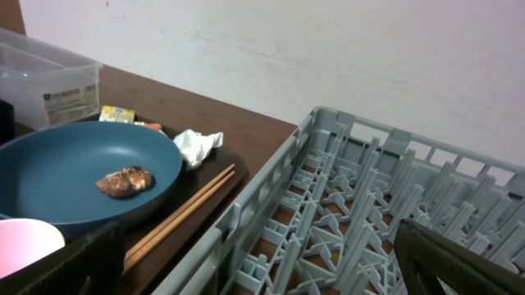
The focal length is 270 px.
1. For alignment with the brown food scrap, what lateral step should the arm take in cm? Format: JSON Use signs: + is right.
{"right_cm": -16}
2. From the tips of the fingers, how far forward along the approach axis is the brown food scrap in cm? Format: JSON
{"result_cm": 20}
